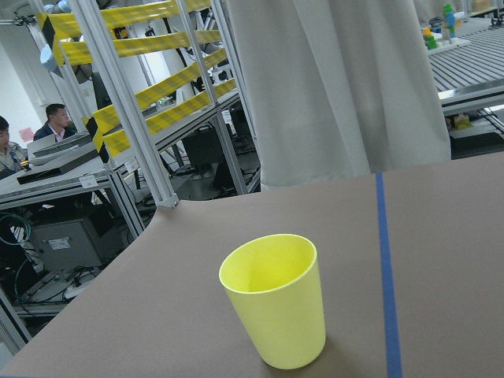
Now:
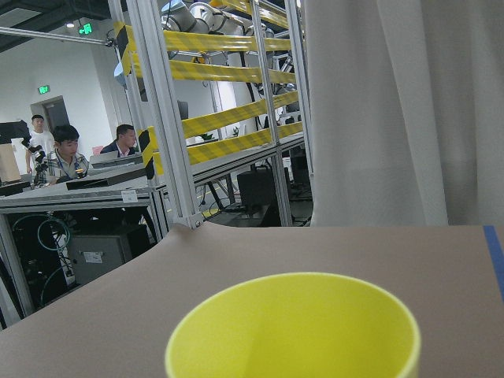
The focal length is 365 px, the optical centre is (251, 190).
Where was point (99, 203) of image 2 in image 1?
[58, 193]
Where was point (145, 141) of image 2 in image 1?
[93, 128]
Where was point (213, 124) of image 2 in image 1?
[152, 97]
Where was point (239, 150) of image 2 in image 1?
[181, 118]
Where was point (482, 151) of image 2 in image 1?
[386, 100]
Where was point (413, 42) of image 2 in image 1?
[322, 15]
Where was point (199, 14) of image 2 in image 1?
out of view
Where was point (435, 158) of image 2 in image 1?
[351, 112]
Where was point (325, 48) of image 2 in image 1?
[248, 24]
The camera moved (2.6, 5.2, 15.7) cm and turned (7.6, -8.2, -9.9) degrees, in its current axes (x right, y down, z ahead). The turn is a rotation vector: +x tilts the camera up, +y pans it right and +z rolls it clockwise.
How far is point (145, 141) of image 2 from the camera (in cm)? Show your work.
Same point in image 1: (93, 128)
Lens distortion: small
With the camera's turn undone = (93, 128) rotated by (-7.6, 8.2, 9.9) degrees = (162, 158)
Parallax in x = 162 - 145 = 17 px
Pixels from centre = 162 - 251 = -89 px
Depth = (focal length * move right - pixels from centre * move ahead) / parallax = (365 * 2.6 - (-89) * 15.7) / 17 = (949 - (-1397.3)) / 17 = 2346.3 / 17 = 138.0 cm
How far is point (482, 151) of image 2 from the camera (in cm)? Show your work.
Same point in image 1: (386, 100)
Lens distortion: small
With the camera's turn undone = (386, 100) rotated by (-7.6, 8.2, 9.9) degrees = (456, 176)
Parallax in x = 456 - 482 = -26 px
Pixels from centre = 456 - 251 = 205 px
Depth = (focal length * move right - pixels from centre * move ahead) / parallax = (365 * 2.6 - 205 * 15.7) / (-26) = (949 - 3218.5) / (-26) = -2269.5 / (-26) = 87.3 cm
